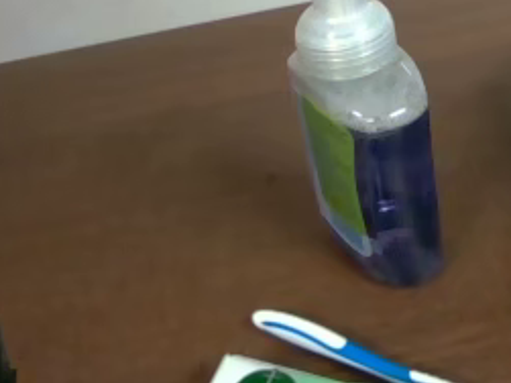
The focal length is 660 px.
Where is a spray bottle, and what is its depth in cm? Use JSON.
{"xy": [355, 74], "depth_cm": 25.7}
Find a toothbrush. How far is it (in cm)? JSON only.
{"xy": [286, 326], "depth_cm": 29.6}
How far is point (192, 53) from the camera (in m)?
0.581
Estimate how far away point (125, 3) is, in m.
0.616
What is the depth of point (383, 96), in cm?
26.3
